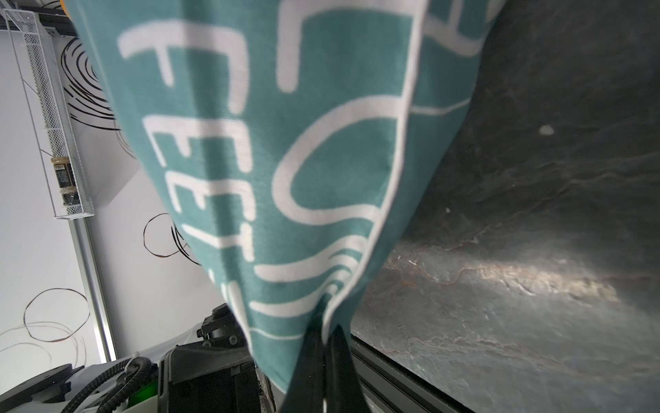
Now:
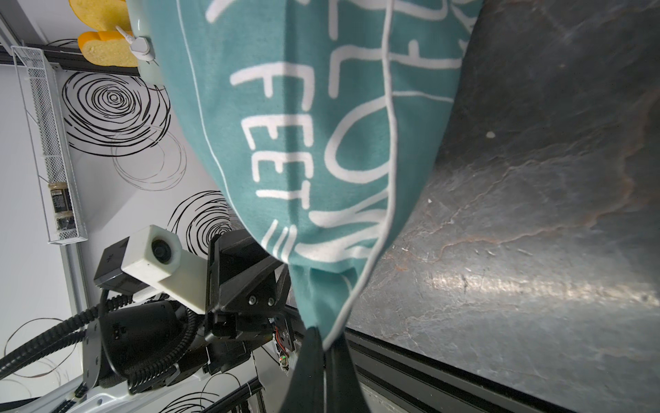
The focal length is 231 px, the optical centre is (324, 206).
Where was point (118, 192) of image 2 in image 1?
[123, 167]
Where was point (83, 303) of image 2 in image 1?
[94, 276]
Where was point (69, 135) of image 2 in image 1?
[70, 107]
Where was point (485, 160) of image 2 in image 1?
[534, 167]
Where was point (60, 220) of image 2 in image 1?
[65, 195]
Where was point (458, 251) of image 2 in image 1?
[480, 277]
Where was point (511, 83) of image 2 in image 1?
[594, 51]
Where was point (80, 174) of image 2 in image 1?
[84, 148]
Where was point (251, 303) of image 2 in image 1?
moved
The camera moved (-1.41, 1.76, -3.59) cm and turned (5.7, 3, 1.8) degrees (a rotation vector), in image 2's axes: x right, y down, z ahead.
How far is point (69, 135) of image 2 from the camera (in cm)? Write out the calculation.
In image 1: (70, 107)
Lens distortion: small, but non-square pixels can throw off triangulation
Estimated depth ≈ 64.1 cm
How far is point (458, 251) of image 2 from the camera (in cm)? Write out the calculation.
In image 1: (480, 277)
Lens distortion: small
Without the rotation = (480, 277) rotated by (-5.7, -3, -1.8) degrees = (470, 295)
Parallax in y = 295 − 251 = 44 px
Pixels from centre = 295 − 206 = 89 px
Depth = (focal length × move down − pixels from centre × move ahead) ÷ parallax = (231 × 1.76 − 89 × (-3.59)) ÷ 44 = (406.56 − (-319.51)) ÷ 44 = 726.07 ÷ 44 = 16.5 cm
